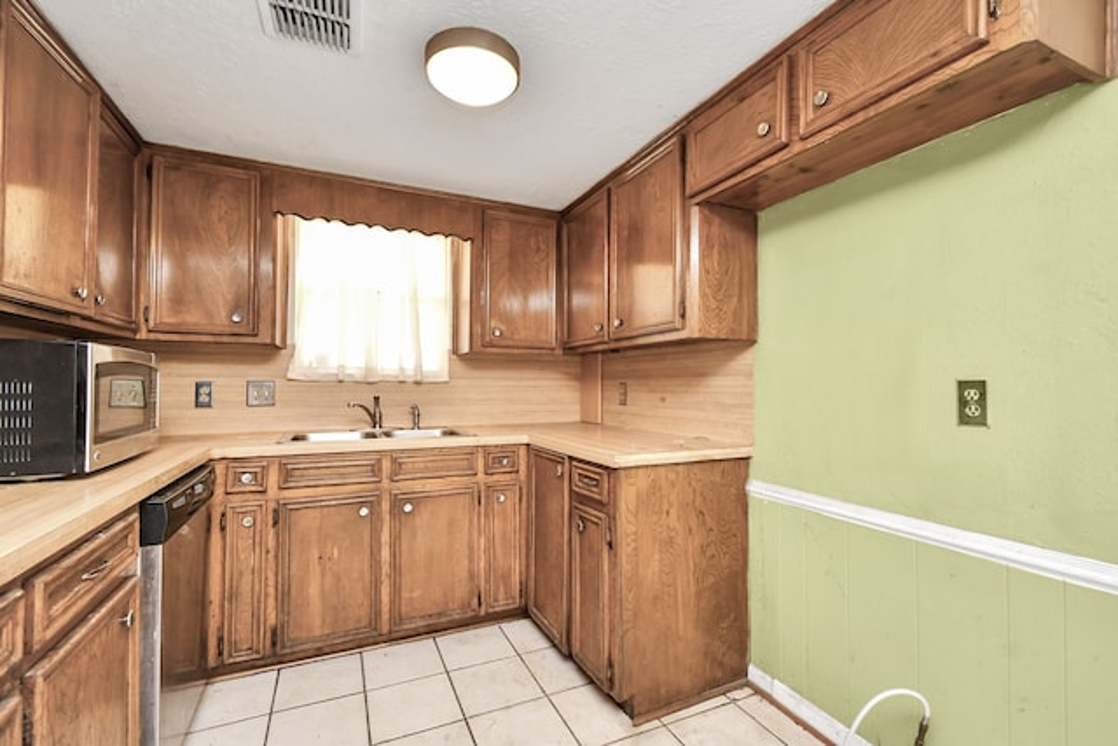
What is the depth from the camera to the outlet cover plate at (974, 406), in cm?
132.6
